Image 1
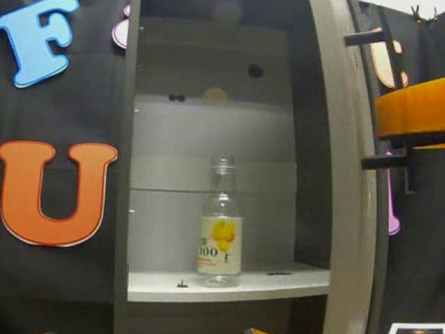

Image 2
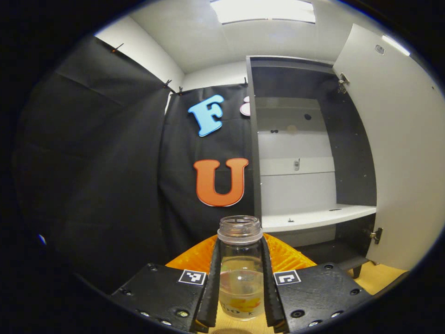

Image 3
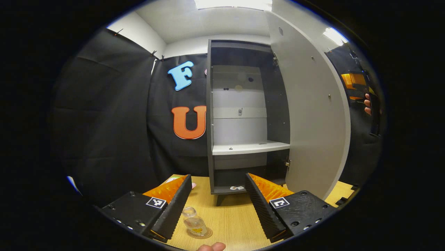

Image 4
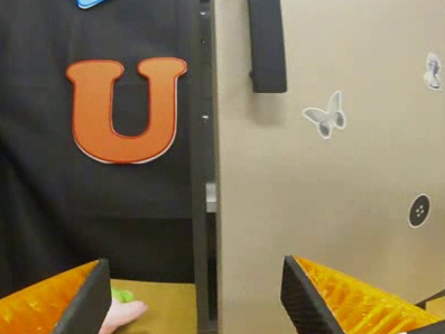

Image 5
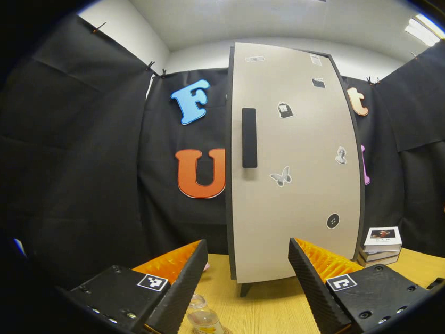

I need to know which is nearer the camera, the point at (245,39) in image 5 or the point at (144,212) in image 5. I'd say the point at (144,212) in image 5.
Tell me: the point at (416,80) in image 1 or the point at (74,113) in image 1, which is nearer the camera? The point at (74,113) in image 1, by the look of it.
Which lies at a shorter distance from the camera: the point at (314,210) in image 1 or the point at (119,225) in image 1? That would be the point at (119,225) in image 1.
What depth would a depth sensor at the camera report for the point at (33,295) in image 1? Around 766 millimetres.
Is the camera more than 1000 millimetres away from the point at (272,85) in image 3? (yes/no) no
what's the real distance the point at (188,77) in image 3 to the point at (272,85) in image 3 Estimated: 722 millimetres.
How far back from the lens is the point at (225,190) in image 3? Roughly 390 millimetres from the viewpoint.
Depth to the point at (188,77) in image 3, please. Its depth is about 885 millimetres.
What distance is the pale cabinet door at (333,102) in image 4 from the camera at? I'd say 346 millimetres.
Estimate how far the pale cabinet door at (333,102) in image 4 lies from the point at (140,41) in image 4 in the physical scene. The distance is about 640 millimetres.
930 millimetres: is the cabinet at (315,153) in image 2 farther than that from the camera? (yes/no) no
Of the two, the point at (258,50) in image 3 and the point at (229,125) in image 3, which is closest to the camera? That would be the point at (258,50) in image 3.
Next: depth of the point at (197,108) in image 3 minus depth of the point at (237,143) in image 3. About 179 millimetres.
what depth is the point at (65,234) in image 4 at The camera is 882 millimetres from the point at (65,234) in image 4.
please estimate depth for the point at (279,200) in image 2 Around 522 millimetres.
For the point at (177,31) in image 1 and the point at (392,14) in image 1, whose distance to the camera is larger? My answer is the point at (392,14) in image 1.
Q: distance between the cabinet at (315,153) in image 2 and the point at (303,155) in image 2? Approximately 60 millimetres.
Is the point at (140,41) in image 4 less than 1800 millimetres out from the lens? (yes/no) yes
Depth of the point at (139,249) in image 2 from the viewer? Depth: 601 millimetres.
